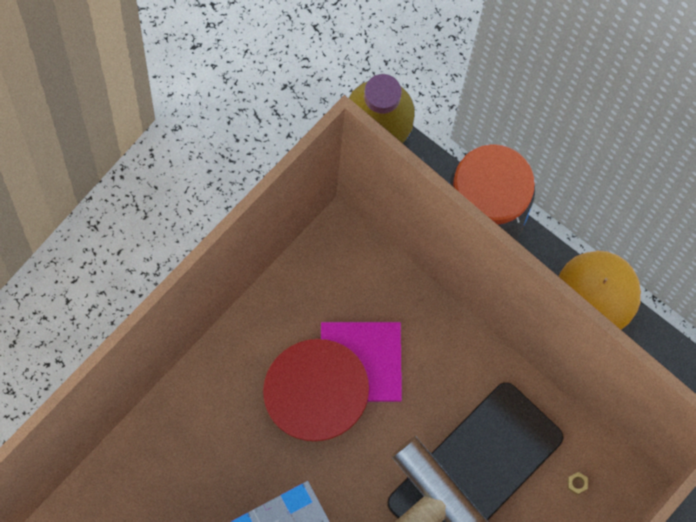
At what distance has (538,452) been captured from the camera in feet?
5.530

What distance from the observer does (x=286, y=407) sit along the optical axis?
5.529 ft

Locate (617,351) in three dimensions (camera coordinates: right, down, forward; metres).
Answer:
(0.207, 0.070, 1.520)

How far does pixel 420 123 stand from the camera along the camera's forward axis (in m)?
2.436

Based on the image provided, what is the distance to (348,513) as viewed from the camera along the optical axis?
1673 mm

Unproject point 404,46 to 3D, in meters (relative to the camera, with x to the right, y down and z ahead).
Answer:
(0.070, -0.267, 2.465)

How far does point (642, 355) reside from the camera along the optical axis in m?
1.497

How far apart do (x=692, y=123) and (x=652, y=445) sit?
1.388 ft

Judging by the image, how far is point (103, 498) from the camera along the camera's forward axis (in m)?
1.669

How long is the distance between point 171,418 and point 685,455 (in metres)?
0.434

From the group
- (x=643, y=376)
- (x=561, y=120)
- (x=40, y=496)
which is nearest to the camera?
(x=643, y=376)

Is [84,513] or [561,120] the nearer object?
[84,513]

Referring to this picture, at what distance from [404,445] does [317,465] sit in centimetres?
9.2

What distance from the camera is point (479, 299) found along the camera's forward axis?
1.678m

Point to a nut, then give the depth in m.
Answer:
[582,478], 1.682 m

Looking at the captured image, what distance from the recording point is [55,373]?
7.642 feet

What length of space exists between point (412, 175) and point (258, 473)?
306 millimetres

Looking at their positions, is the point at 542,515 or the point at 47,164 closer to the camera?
the point at 542,515

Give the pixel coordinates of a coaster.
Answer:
(316, 390)
